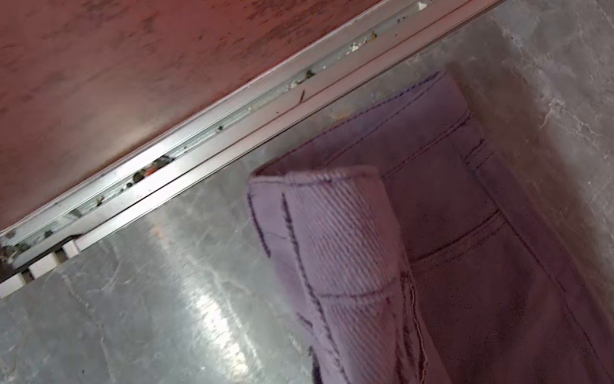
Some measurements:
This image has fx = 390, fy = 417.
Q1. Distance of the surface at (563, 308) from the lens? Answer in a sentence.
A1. The z-distance from the camera to the surface at (563, 308) is 25 cm.

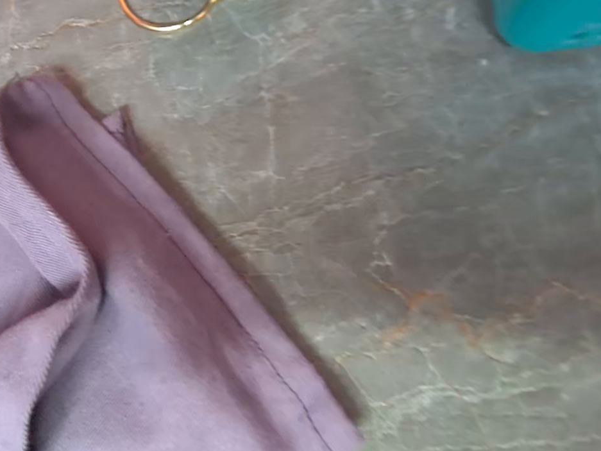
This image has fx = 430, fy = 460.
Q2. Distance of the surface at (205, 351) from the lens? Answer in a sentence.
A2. The z-distance from the camera to the surface at (205, 351) is 19 cm.

